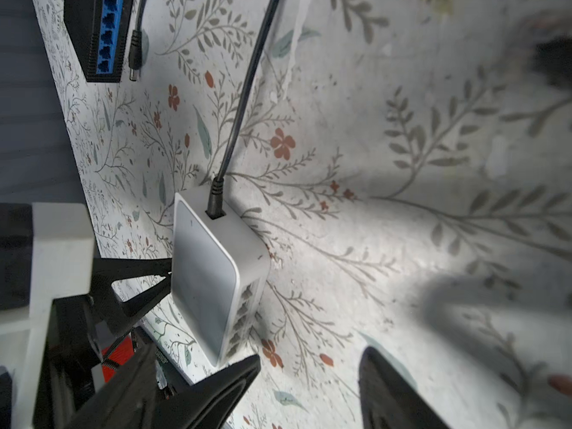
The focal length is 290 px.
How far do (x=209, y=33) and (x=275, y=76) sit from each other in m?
0.053

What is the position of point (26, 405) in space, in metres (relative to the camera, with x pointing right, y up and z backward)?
(-0.107, -0.074, -0.113)

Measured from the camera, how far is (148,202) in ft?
0.910

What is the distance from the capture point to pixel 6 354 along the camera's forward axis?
10.9cm

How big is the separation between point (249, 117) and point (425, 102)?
8.1cm

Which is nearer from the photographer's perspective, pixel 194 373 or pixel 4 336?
pixel 4 336

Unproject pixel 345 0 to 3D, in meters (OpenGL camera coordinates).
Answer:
(0.019, 0.065, -0.093)

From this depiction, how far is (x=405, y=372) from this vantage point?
118 millimetres

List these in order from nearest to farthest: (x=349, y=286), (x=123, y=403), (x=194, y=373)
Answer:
(x=123, y=403), (x=349, y=286), (x=194, y=373)

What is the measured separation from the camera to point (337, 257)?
0.126 metres

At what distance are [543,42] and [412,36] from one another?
2.9 centimetres

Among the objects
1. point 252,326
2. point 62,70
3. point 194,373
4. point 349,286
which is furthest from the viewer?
point 62,70

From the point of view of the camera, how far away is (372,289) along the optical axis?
11.8cm

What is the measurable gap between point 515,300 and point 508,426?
1.55 inches

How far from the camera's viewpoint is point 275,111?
127mm

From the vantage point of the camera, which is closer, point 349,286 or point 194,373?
point 349,286

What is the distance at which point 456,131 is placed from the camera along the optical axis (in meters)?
0.083

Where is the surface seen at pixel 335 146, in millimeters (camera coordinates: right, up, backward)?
(18, 25, -111)

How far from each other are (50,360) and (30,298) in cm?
5.5

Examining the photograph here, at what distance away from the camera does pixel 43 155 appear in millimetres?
500

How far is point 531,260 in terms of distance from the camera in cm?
8.1

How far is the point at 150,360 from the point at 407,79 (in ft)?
0.367
